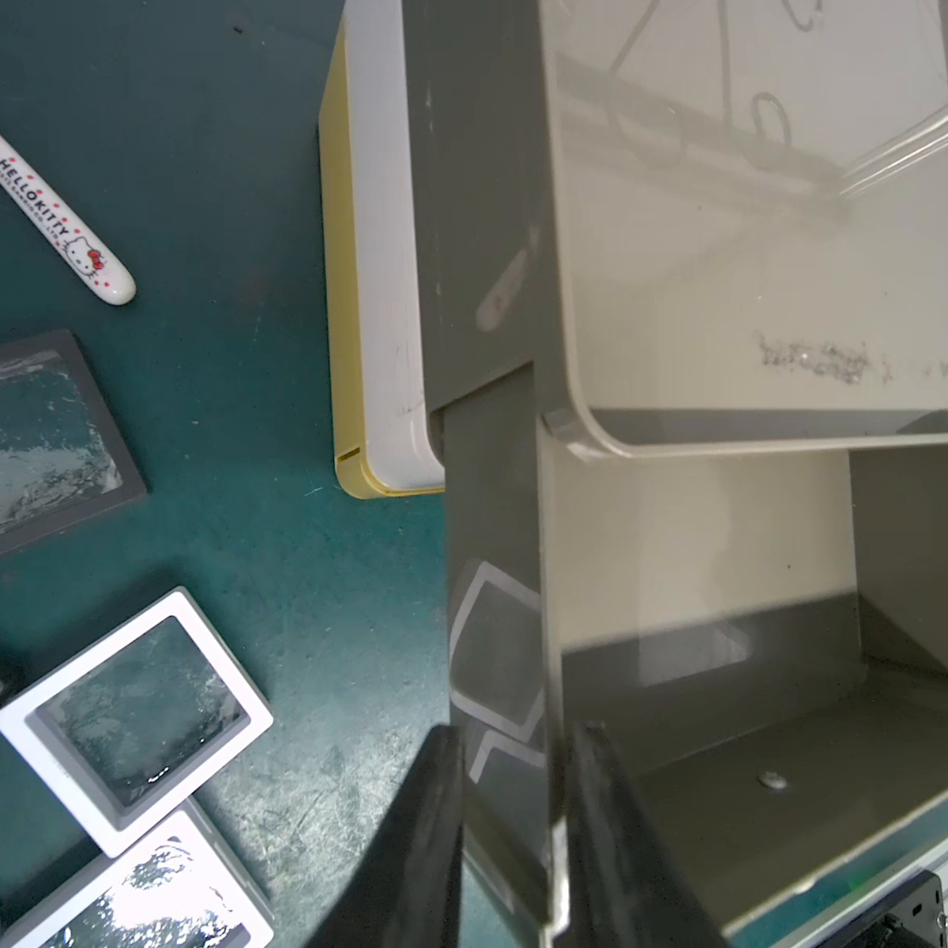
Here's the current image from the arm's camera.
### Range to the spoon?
22.1 cm

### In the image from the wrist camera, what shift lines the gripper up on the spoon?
left by 17.6 cm, then up by 5.5 cm

